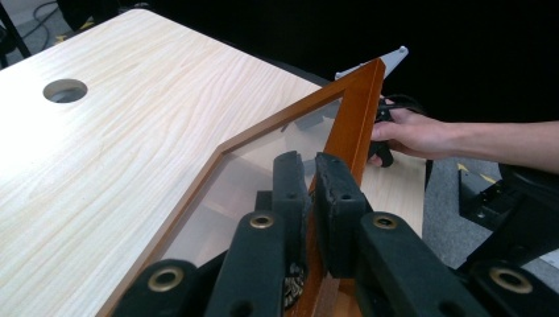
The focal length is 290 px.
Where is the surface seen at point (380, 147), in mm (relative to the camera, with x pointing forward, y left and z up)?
(388, -137, 16)

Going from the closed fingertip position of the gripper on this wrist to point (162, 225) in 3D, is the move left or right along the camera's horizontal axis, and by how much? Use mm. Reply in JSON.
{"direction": "left", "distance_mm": 131}

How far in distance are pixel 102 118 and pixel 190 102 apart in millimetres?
116

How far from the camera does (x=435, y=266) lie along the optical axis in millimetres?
57

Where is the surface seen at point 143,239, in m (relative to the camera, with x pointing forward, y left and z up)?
(0.292, 0.140, -0.083)

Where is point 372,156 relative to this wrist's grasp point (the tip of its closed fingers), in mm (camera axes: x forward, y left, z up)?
(291, -122, 11)

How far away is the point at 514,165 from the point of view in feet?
1.189

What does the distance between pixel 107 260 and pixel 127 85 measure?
0.836 feet

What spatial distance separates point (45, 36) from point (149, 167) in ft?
5.723

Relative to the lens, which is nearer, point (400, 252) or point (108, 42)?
point (400, 252)

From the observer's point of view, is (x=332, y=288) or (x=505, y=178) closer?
(x=332, y=288)

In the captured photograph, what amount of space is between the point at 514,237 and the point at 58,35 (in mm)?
2087

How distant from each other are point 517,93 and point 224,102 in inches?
20.83

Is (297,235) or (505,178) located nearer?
(297,235)

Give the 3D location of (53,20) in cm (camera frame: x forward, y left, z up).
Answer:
(160.9, 128.2, 78.3)

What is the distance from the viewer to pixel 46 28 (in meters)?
1.561

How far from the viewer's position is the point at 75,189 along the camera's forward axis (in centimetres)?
30.5

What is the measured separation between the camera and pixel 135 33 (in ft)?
1.604

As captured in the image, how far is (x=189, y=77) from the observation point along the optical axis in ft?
1.493

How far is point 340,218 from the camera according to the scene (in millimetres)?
77

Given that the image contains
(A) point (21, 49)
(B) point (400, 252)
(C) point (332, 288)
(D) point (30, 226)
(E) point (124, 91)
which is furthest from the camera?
(A) point (21, 49)

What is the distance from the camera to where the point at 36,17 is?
1.573 m

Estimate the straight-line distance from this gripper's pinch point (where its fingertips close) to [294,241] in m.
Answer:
0.036

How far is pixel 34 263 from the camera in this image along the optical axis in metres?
0.256

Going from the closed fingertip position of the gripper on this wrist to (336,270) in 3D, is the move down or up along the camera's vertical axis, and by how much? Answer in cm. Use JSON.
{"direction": "down", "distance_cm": 2.4}

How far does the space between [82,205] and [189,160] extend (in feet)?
0.400

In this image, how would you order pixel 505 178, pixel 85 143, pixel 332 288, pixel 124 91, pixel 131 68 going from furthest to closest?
pixel 131 68
pixel 124 91
pixel 505 178
pixel 85 143
pixel 332 288
